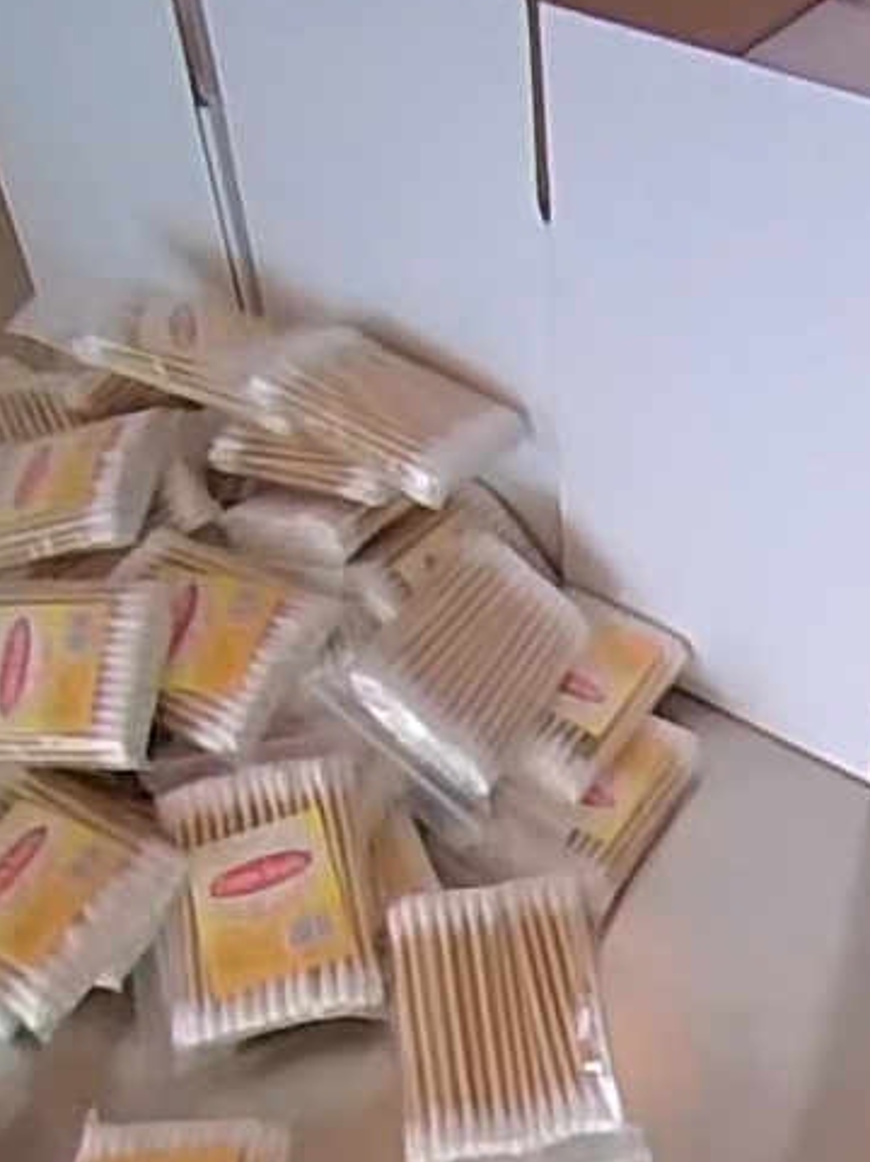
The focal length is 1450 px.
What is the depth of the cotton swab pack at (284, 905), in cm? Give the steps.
Edges: (269, 762), (269, 1036)
Real size ~ 7.7 cm
Size in pixels = 1036 - 762 = 274 px
Depth = focal length * real size / size in pixels = 1450 * 7.7 / 274 = 40.7 cm
